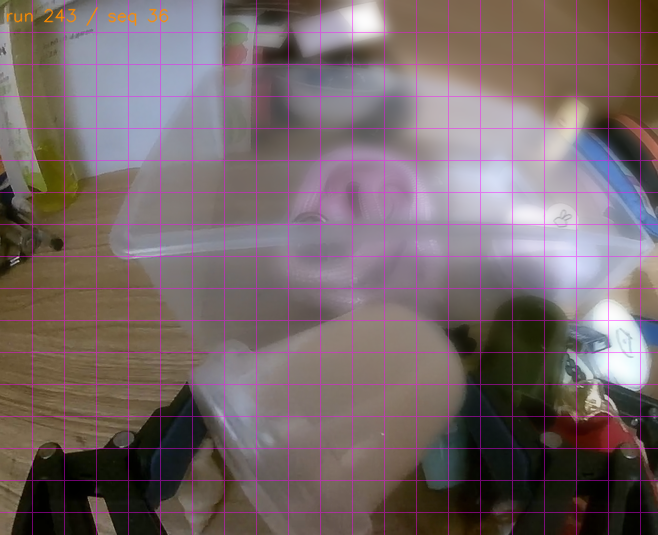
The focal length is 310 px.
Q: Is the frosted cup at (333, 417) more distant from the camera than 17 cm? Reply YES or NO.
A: NO
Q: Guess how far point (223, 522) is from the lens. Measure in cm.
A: 8.2 cm
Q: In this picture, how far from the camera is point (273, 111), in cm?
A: 20.1 cm
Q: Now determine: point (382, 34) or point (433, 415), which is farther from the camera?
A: point (382, 34)
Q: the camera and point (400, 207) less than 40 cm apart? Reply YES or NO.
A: YES
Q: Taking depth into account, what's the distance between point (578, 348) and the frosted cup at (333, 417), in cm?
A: 13.0 cm
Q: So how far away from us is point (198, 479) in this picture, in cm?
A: 8.8 cm
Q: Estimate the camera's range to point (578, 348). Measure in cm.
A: 11.4 cm
